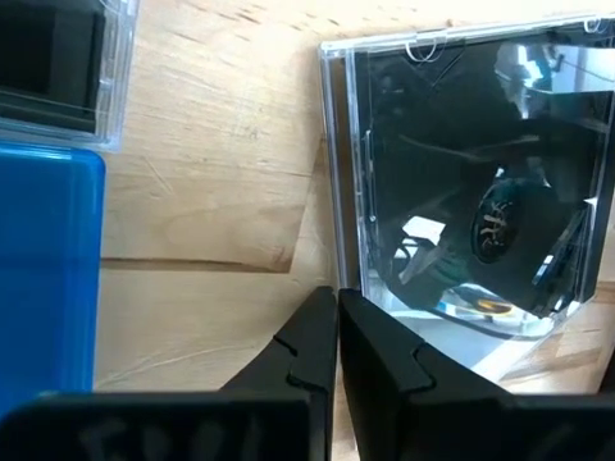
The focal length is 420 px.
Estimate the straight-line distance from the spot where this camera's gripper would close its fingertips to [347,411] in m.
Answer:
0.042

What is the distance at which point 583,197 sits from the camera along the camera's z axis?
17.1 centimetres

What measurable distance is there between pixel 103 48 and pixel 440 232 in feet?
0.327

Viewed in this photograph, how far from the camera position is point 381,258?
115 mm

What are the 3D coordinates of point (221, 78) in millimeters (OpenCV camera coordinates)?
(-17, -29, 79)

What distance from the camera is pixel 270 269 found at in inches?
3.85

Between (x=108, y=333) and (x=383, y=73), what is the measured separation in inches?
3.26

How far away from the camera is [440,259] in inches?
5.11

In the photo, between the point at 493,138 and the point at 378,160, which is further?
the point at 493,138

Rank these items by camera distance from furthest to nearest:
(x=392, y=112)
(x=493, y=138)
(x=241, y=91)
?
1. (x=493, y=138)
2. (x=392, y=112)
3. (x=241, y=91)

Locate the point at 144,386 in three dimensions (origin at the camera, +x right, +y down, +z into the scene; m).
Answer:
(-0.035, 0.033, 0.087)

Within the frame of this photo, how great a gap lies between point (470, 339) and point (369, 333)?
3.71 inches

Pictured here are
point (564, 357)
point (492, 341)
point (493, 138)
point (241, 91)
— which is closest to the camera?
point (241, 91)

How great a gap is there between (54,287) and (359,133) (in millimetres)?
71

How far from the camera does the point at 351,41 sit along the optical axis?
3.68 inches

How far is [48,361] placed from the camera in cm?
7.0

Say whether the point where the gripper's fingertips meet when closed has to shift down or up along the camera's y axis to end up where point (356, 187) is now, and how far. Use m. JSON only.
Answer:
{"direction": "up", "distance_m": 0.031}

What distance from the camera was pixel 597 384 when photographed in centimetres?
27.6

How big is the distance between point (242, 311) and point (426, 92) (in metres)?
0.072

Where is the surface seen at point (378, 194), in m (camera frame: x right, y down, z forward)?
(0.018, -0.009, 0.108)

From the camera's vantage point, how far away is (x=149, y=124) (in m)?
0.074

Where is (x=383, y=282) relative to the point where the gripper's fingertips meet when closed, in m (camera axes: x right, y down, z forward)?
(0.013, -0.006, 0.008)

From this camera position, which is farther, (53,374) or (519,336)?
(519,336)

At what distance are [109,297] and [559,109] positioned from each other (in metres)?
0.151

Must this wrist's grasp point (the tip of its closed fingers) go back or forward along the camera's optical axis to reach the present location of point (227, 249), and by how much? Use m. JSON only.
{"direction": "back", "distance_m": 0.020}

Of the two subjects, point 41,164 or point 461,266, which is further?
point 461,266

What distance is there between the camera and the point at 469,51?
0.113 m
